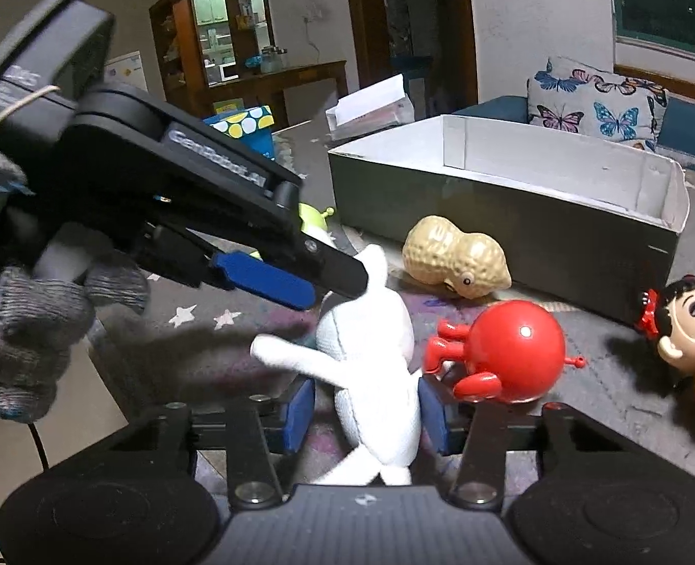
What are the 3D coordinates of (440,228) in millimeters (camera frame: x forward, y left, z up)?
(238, -60, 35)

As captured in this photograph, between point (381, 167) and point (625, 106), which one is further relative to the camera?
point (625, 106)

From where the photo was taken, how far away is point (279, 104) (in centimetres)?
278.7

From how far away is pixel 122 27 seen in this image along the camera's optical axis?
10.368 ft

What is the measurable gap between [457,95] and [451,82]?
0.166 m

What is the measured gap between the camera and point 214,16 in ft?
11.265

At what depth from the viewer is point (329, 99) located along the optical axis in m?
2.581

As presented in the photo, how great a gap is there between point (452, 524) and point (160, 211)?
0.454ft

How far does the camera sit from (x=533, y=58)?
1595 mm

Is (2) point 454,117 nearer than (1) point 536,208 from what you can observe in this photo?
No

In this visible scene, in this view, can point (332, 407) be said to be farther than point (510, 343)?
Yes

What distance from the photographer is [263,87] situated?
6.950 feet

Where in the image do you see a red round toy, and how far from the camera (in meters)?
(509, 354), 0.144 meters

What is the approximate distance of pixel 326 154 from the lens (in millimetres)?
579

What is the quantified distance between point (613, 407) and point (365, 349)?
0.133 m

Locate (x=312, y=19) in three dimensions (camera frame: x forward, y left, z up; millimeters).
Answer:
(2300, 283, 1933)

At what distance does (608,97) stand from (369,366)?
1.712m

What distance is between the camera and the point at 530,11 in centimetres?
144.5
